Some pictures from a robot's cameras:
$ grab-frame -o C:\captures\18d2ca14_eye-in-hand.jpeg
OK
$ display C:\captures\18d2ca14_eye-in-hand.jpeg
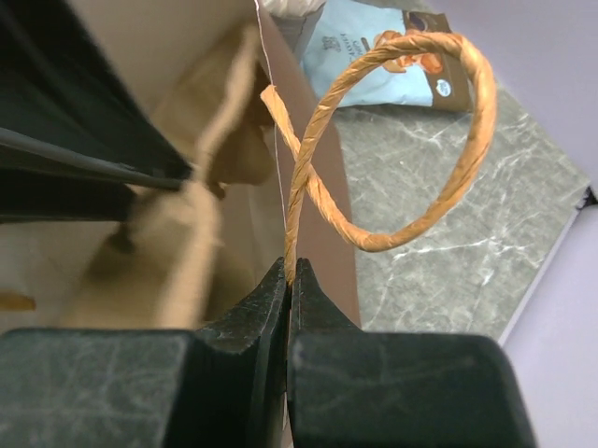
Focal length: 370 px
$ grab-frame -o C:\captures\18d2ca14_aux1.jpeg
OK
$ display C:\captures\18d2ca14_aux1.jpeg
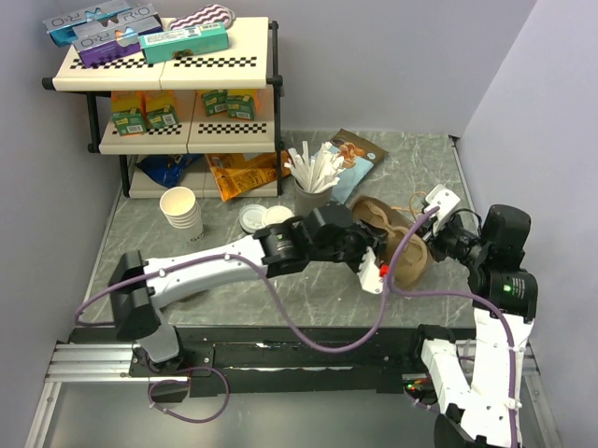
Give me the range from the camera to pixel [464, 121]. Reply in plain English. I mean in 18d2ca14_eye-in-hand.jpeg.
Somewhere near 58.9 cm.

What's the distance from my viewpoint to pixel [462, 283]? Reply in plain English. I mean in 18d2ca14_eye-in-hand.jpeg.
Close to 51.2 cm.

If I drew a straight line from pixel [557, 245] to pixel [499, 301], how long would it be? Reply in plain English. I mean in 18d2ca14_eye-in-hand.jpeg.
My estimate is 16.8 cm.

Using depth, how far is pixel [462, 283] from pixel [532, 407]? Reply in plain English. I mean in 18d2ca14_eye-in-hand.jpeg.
The distance is about 16.6 cm.

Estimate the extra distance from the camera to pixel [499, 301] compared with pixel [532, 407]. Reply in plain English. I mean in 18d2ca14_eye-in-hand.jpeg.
About 8.2 cm further away.

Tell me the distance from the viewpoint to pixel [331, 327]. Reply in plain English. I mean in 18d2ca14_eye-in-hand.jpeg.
The camera is 8.1 cm from pixel [331, 327].

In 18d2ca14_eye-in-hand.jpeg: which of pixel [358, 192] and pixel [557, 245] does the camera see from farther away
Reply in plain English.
That would be pixel [557, 245].

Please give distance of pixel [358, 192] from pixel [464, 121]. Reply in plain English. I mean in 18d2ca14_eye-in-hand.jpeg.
Roughly 23.8 cm in a straight line.

